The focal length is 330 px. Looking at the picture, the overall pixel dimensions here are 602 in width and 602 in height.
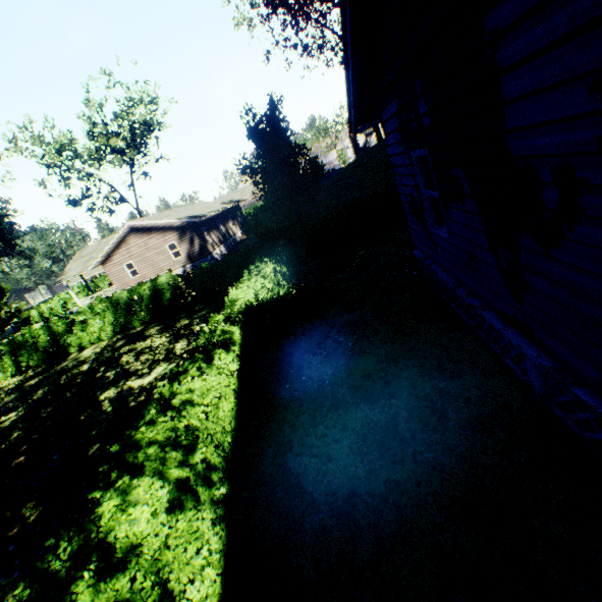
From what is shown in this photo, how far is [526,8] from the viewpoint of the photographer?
237 centimetres

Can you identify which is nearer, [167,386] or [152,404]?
[152,404]

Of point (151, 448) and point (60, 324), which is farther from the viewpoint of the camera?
point (60, 324)

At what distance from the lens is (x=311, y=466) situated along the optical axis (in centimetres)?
504

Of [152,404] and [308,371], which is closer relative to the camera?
[152,404]

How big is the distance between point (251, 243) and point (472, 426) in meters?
31.6

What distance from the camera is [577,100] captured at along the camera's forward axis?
221cm

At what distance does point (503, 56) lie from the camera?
2.77m

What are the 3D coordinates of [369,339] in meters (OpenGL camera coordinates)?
(1.59, -0.91, -7.67)

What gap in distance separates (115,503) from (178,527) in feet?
2.39

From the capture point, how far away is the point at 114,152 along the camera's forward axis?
45490 millimetres

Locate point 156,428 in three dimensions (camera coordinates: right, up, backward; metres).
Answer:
(-2.14, -1.88, -4.70)

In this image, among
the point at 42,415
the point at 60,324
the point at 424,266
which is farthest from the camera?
the point at 60,324

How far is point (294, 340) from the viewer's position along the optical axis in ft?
30.6

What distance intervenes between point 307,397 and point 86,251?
3842cm

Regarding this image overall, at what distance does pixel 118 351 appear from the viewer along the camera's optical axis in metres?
16.2

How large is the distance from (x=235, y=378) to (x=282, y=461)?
5.39 ft

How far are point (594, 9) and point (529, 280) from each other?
7.77 ft

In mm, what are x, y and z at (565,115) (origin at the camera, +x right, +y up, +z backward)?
(1826, 1279, -2348)

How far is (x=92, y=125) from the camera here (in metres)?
41.9

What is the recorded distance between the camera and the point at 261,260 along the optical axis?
41.3 ft

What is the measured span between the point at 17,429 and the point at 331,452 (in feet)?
43.6

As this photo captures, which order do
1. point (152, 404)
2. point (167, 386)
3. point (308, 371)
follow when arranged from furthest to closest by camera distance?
point (308, 371) > point (167, 386) > point (152, 404)
